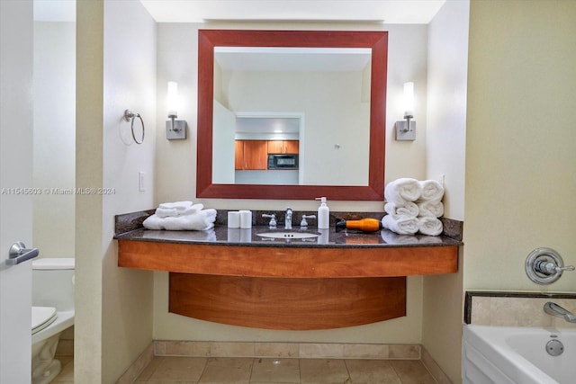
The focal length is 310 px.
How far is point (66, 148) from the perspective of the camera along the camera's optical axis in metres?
2.11

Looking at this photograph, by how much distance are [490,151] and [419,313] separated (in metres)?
1.16

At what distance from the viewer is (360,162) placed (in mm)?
2102

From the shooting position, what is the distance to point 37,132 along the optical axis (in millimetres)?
2086

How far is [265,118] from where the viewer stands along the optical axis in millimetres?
2100

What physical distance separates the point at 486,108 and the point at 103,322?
87.3 inches

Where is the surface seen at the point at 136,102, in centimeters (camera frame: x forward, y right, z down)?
(184, -90, -53)

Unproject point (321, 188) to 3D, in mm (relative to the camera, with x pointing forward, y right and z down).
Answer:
(2102, 229, -24)

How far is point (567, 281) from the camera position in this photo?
1609 mm

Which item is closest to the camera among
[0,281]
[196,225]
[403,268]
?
[0,281]

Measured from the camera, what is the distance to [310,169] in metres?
2.10

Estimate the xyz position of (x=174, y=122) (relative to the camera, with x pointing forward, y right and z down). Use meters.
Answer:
(2.07, -0.76, -0.46)

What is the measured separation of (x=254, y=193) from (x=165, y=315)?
40.5 inches

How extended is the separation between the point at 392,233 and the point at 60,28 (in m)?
2.57

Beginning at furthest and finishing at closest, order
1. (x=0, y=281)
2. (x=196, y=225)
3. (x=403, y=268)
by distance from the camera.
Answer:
(x=196, y=225)
(x=403, y=268)
(x=0, y=281)

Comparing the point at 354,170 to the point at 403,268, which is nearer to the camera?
the point at 403,268

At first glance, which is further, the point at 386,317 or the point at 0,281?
the point at 386,317

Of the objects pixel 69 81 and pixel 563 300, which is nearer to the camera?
pixel 563 300

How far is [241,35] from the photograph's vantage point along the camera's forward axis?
6.86ft

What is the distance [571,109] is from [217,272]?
6.45 ft

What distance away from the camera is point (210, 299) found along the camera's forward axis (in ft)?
6.76

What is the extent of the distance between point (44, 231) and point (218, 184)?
1223mm

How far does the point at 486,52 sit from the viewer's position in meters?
1.58
